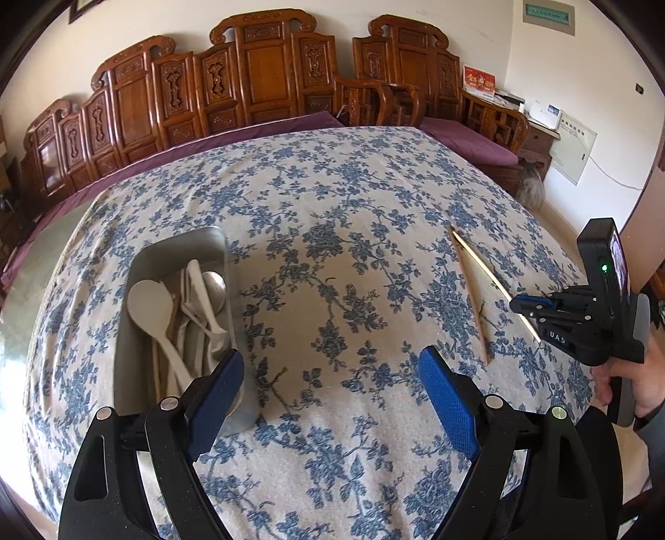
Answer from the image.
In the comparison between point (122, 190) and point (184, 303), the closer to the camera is point (184, 303).
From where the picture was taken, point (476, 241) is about 32.8 centimeters away.
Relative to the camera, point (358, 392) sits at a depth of 20.3 centimeters.
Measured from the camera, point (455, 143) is 83.3 centimeters away.
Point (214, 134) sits 100.7 centimeters from the camera.
